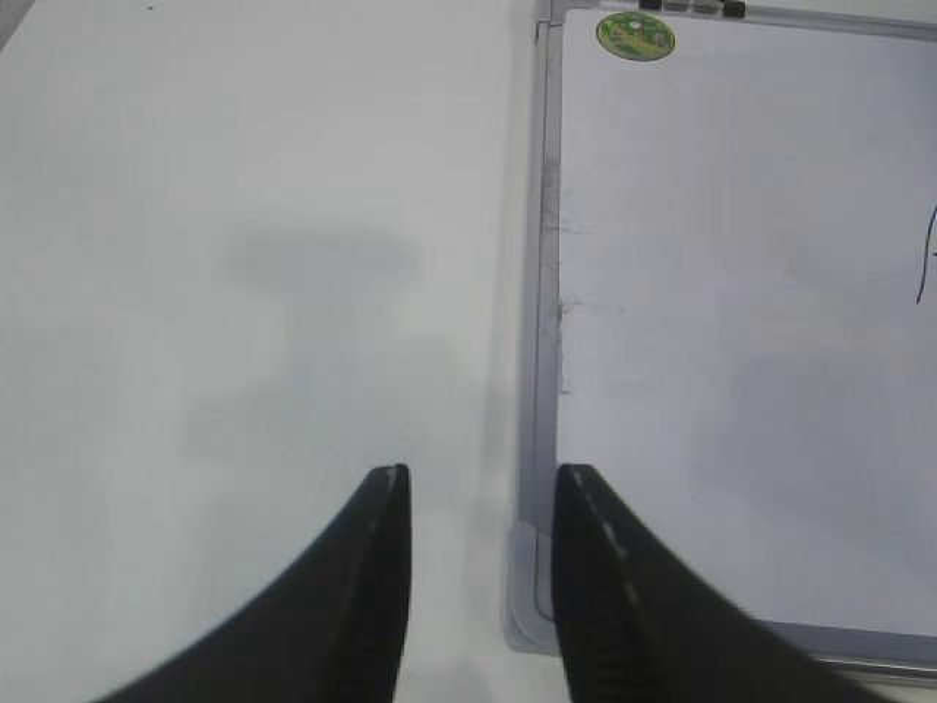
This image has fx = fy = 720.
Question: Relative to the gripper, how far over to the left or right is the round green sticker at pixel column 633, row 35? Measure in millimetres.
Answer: From here, 100 millimetres to the right.

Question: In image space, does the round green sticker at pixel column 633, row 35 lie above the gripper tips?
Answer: Yes.

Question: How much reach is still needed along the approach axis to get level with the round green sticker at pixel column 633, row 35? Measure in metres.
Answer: The round green sticker at pixel column 633, row 35 is 0.397 metres ahead.

